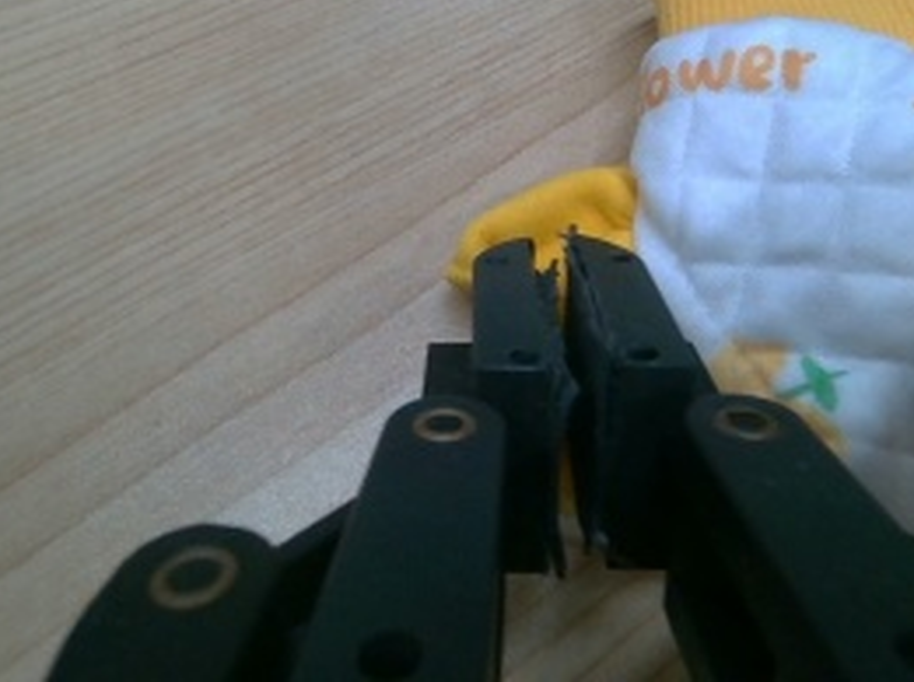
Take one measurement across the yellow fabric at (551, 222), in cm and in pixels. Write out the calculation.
Actual size ≈ 2.3 cm
Edge pixels: (459, 246), (636, 201)
Size in pixels = √((636 - 459)² + (246 - 201)²) = 183 px
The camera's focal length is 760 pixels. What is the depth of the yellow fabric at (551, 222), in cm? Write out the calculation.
Depth = focal length · actual size / size in pixels = 760 · 2.3 / 183 = 9.6 cm
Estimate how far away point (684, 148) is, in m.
0.093
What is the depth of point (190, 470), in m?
0.106
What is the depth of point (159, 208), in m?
0.123
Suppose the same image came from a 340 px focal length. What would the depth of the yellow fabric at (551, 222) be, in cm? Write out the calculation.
Depth = focal length · actual size / size in pixels = 340 · 2.3 / 183 = 4.3 cm
